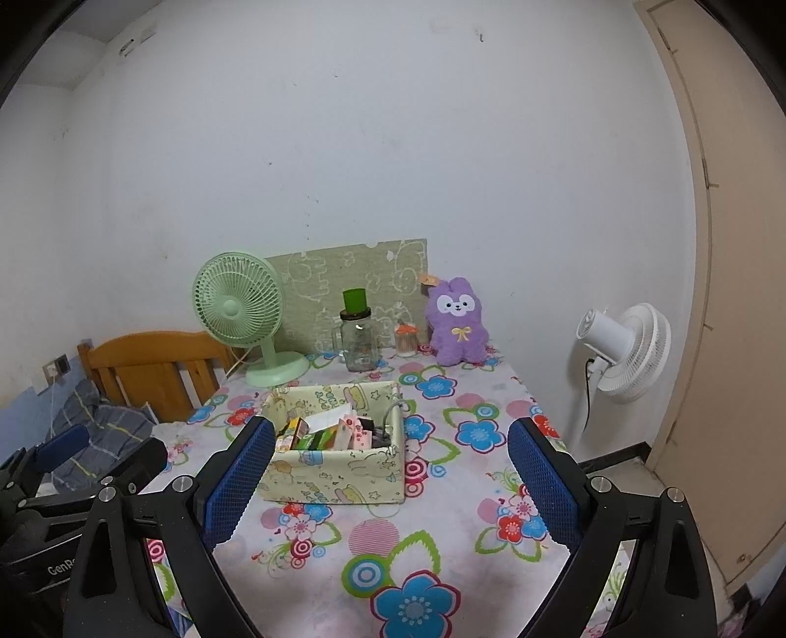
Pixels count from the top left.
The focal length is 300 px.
The width across the purple plush rabbit works out to 11.8 centimeters.
